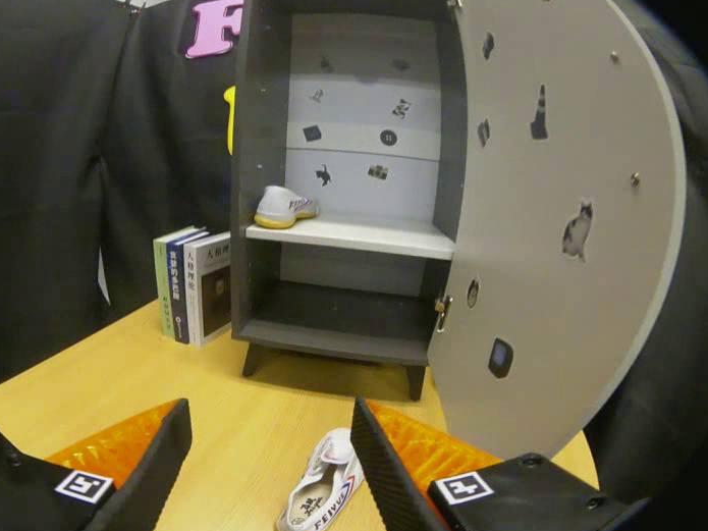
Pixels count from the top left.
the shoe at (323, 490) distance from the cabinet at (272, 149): 64.9 centimetres
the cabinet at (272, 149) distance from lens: 60.0 centimetres
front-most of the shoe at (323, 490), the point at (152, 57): the shoe at (323, 490)
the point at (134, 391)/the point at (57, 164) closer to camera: the point at (134, 391)
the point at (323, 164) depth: 72.6 centimetres
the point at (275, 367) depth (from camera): 61.3 centimetres
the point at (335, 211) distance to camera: 76.1 centimetres
